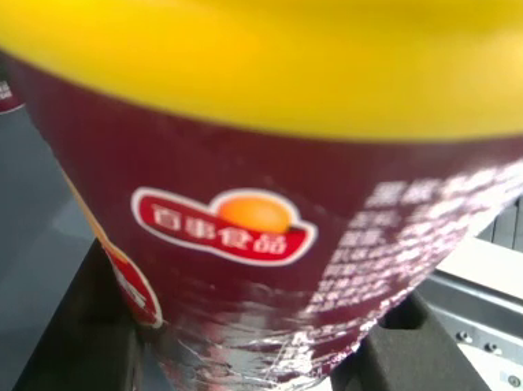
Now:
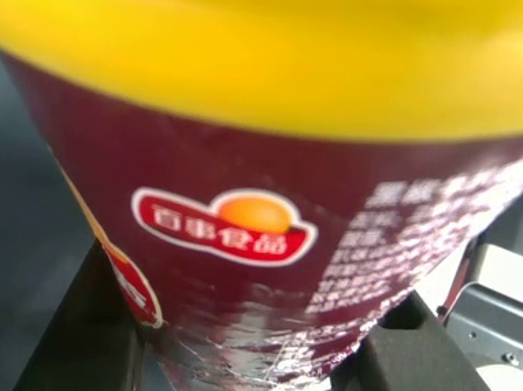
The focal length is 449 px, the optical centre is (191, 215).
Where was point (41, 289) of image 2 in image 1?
out of view
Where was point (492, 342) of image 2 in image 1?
[447, 322]
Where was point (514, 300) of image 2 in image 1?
[464, 279]
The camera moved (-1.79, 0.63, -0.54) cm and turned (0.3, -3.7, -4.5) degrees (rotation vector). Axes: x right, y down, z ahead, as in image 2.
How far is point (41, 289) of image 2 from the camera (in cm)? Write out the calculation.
Same point in image 1: out of view, so can't triangulate
Depth by eye ≈ 24.4 cm
